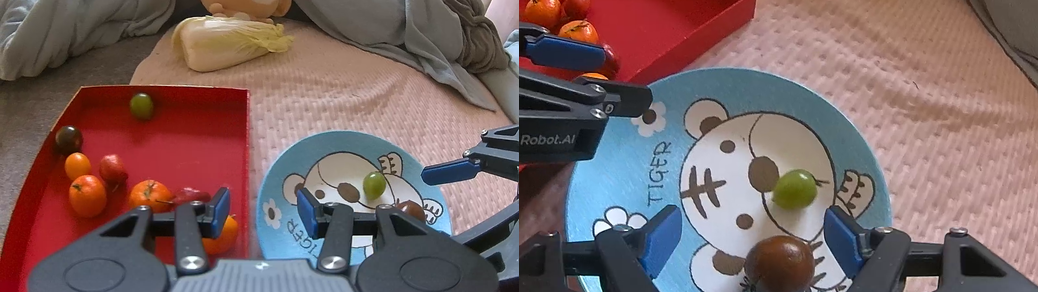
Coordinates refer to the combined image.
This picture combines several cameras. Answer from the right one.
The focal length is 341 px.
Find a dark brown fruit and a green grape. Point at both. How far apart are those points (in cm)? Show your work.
Dark brown fruit: pixel (780, 268), depth: about 17.5 cm
Green grape: pixel (793, 190), depth: about 21.0 cm
Difference in the image plane: about 4.0 cm
Depth difference = 21.0 - 17.5 = 3.5 cm
Distance = sqrt(difference in the image plane^2 + depth difference^2) = sqrt(4.0^2 + 3.5^2) = 5.3 cm
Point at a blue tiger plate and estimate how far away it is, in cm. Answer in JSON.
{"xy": [608, 174], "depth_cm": 21.2}
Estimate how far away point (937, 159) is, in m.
0.252
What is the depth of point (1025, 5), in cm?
30.3
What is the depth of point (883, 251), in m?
0.081
